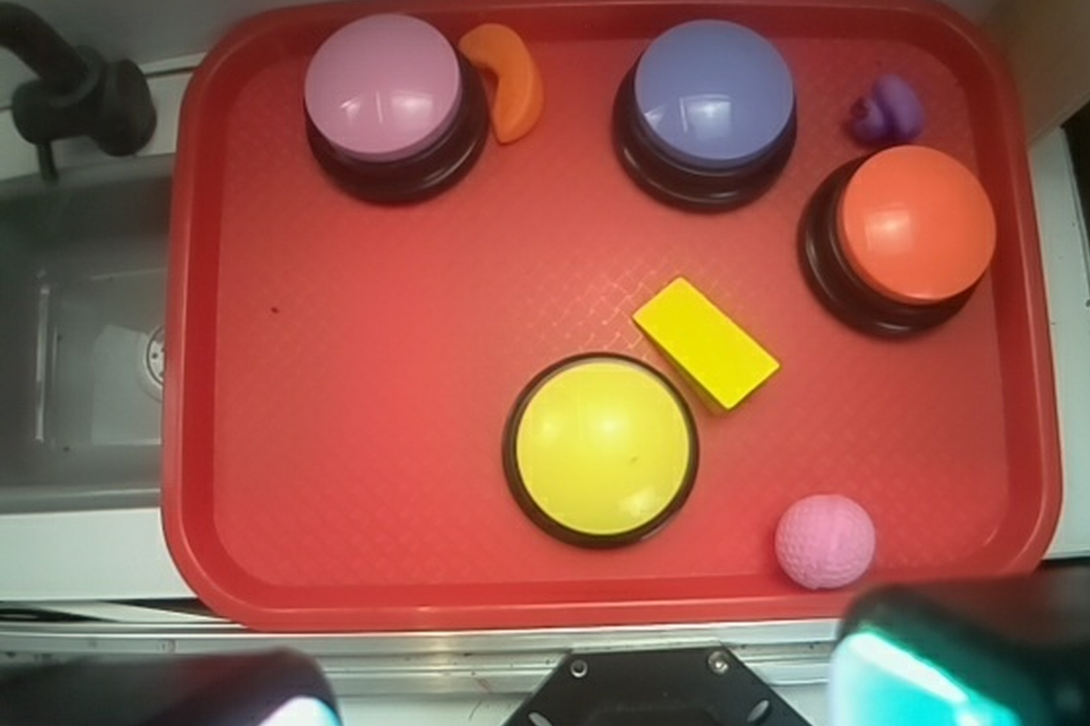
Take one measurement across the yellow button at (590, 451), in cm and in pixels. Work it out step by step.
True span ≈ 8.2 cm
Edges: (503, 451), (695, 451)
Apparent span = 695 - 503 = 192 px
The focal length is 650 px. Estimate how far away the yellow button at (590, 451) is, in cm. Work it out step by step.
Distance = focal length * true span / apparent span = 650 * 8.2 / 192 = 27.8 cm
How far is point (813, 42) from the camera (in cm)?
31.6
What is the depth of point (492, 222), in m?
0.31
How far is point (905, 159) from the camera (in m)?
0.28
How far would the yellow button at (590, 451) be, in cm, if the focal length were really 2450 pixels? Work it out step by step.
Distance = focal length * true span / apparent span = 2450 * 8.2 / 192 = 104.6 cm
